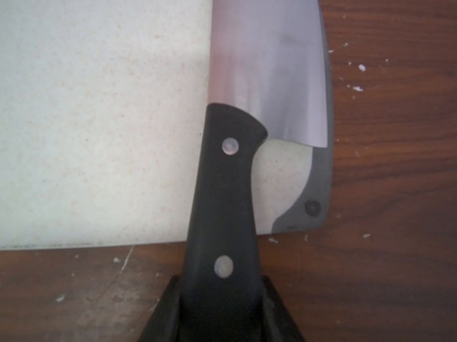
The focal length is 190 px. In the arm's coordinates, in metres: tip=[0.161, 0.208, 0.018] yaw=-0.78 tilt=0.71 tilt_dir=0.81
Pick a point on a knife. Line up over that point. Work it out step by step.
Knife: pixel (266, 74)
Going straight down, the gripper lands at: (214, 280)
Offset right in the image ≈ 0.030 m
Offset up in the image ≈ 0.102 m
Image right, in the arm's axes = (cos(yaw), sin(yaw)) = (cos(-0.78), sin(-0.78)) = (0.711, -0.703)
Image up, in the arm's axes = (-sin(yaw), cos(yaw)) = (0.703, 0.711)
Move = offset right × image right + offset up × image up = 0.030 × (0.711, -0.703) + 0.102 × (0.703, 0.711) = (0.093, 0.051) m
New position = tip + move = (0.161, 0.208) + (0.093, 0.051) = (0.254, 0.259) m
Distance to move = √(0.093² + 0.051²) = 0.106 m
Lined up already (within 0.02 m)? 0.106 ≥ 0.02, so no
